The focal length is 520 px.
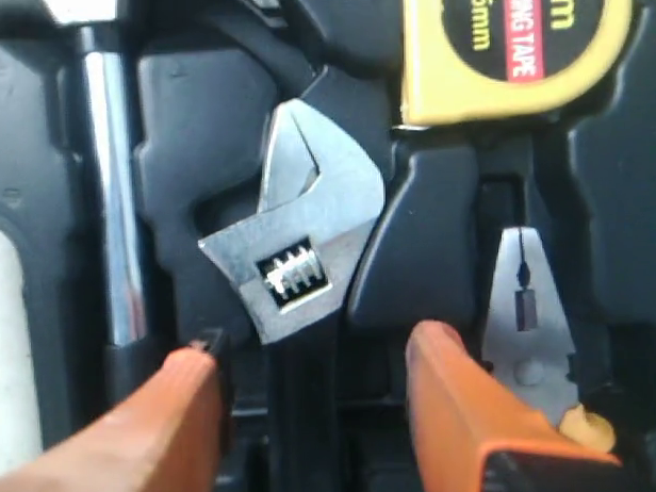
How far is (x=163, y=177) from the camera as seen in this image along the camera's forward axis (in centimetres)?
11.3

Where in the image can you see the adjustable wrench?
[298,238]

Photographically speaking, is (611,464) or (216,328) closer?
(611,464)

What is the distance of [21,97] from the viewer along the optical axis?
10.8 centimetres

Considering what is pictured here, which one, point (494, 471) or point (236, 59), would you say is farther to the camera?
point (236, 59)

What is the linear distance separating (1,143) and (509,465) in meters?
0.110

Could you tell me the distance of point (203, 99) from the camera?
11.2 centimetres

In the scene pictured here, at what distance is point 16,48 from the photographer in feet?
0.357

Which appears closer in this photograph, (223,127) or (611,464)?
(611,464)

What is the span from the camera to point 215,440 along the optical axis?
104 millimetres

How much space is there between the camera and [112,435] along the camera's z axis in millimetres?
74

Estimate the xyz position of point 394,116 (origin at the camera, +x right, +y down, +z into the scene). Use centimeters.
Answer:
(1.5, -2.9, 11.6)

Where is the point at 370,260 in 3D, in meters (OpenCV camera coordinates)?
(0.009, 0.003, 0.117)

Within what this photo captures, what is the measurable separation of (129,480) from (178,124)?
7.3 cm

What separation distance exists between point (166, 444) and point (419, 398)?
0.176 ft

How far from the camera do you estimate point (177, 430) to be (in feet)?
0.255

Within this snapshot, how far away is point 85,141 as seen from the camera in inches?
4.38
